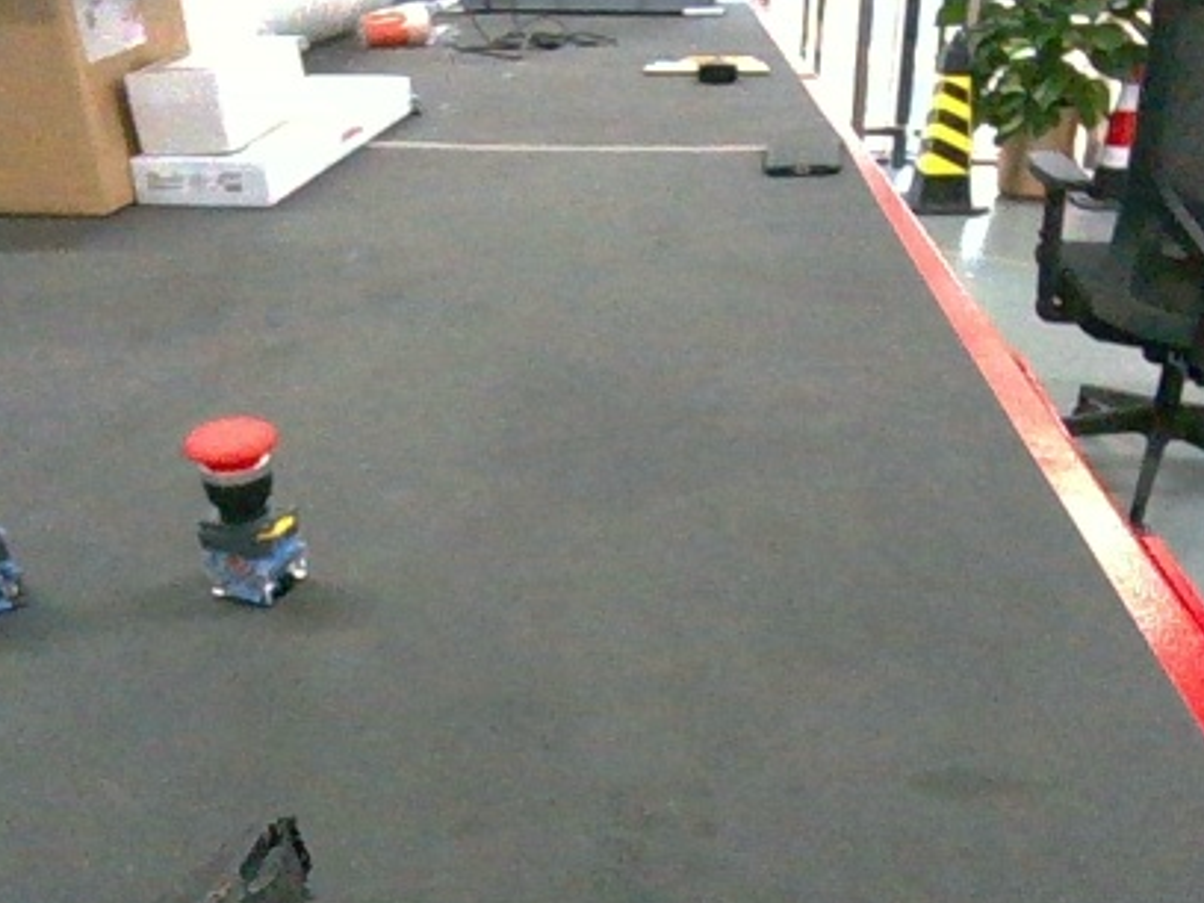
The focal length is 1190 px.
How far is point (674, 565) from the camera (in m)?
0.58
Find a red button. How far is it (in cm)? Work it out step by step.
Location: (234, 444)
Edges: (184, 444), (275, 444)
Size in the image = 275 − 184 = 91 px
Actual size ≈ 3.9 cm
Depth = focal length × actual size ÷ size in the image = 1190 × 3.9 ÷ 91 = 51.0 cm
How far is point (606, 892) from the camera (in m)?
0.40
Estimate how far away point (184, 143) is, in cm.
116.4
